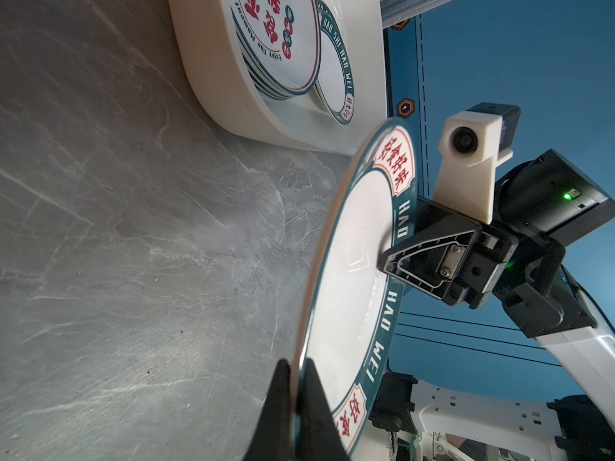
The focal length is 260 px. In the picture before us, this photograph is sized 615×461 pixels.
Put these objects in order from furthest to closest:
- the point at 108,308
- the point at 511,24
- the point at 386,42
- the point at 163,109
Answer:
the point at 386,42 > the point at 511,24 > the point at 163,109 > the point at 108,308

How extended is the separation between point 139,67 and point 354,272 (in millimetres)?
233

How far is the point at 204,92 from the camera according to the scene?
9.19 inches

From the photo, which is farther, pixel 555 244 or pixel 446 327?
pixel 446 327

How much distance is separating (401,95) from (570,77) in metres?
0.317

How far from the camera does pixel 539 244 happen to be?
0.851 feet

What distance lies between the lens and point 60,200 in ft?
0.545

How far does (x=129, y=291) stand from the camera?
0.203 metres

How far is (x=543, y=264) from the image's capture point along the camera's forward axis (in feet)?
0.850

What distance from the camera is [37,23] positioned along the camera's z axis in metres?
0.155

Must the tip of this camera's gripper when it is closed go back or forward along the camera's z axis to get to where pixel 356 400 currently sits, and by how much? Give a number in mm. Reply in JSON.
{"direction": "forward", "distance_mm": 79}

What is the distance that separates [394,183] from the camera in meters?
0.174

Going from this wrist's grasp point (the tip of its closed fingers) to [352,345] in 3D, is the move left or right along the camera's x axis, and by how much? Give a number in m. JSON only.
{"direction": "right", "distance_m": 0.034}

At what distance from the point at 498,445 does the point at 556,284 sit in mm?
285

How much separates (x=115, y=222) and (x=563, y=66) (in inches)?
31.41

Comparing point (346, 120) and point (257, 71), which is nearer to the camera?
point (257, 71)

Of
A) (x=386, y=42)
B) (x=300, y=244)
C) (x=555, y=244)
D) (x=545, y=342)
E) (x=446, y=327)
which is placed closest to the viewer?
(x=555, y=244)

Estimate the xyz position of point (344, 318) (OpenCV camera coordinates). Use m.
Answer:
(0.021, 0.049, 0.157)

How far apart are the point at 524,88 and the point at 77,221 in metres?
0.786

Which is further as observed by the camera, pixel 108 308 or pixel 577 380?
pixel 577 380

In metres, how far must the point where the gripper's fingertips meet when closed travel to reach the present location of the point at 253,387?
0.277

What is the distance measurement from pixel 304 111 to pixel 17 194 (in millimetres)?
371

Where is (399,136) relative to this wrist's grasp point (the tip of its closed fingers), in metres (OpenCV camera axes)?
(0.057, -0.099, 0.052)

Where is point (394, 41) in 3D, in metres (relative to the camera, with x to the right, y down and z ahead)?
(0.219, -0.447, 0.656)

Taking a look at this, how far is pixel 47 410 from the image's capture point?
0.527ft

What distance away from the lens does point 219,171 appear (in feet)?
0.927

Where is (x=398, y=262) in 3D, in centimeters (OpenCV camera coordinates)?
(6.7, 2.3, 19.8)
